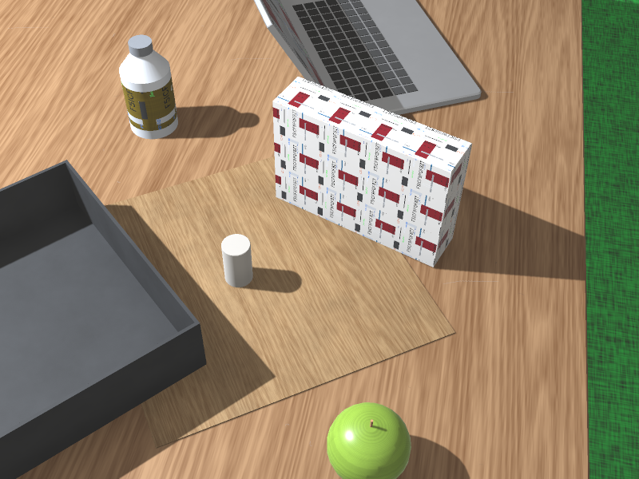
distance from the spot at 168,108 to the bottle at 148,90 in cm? 4.7
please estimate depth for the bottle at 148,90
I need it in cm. 104.3
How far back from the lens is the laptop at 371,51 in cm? 122.5
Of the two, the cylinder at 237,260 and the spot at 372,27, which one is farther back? spot at 372,27
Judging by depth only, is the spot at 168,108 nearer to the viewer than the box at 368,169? no
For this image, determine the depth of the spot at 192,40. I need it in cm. 125.9
